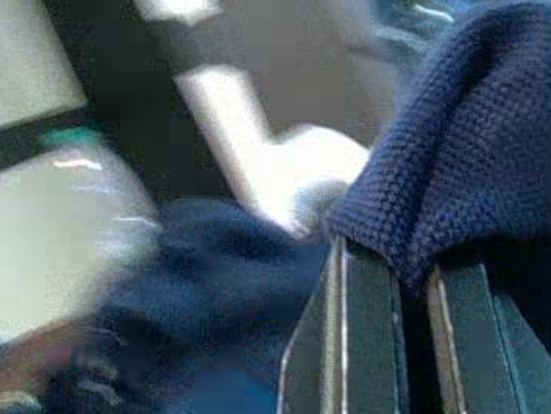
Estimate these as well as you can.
Determine whether the surface at (436, 60) is located at a distance greater than 170 mm from the camera. Reply YES or NO.
NO
distance camera the surface at (355, 246)
Give it in mm.
86 mm
Tell me the distance between the camera and the surface at (456, 58). Give it in mm.
90 mm
depth from camera for the surface at (403, 250)
Give it in mm.
81 mm
camera to the surface at (439, 264) distance pls
Give it in mm.
81 mm
how far the surface at (456, 58) from the surface at (456, 369)
Give it in mm.
45 mm
Give me the range from the camera to the surface at (411, 105). Give it in mm.
89 mm
